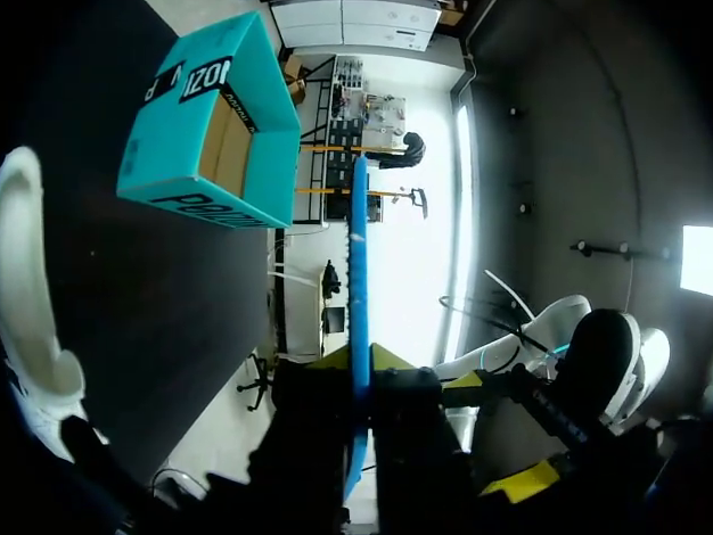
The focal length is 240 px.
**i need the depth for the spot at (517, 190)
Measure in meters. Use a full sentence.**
Measured from the camera, the spot at (517, 190) is 2.691 m away.

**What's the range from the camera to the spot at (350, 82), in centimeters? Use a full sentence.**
From the lens, the spot at (350, 82) is about 251.3 cm away.

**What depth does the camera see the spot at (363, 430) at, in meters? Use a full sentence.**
In this image, the depth of the spot at (363, 430) is roughly 0.073 m.

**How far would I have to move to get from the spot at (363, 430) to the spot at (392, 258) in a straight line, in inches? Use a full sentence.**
The spot at (363, 430) and the spot at (392, 258) sit about 118.3 in from each other.

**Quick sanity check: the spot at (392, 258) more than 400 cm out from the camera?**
No.

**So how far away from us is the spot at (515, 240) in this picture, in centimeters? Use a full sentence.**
The range from the camera to the spot at (515, 240) is 286.0 cm.

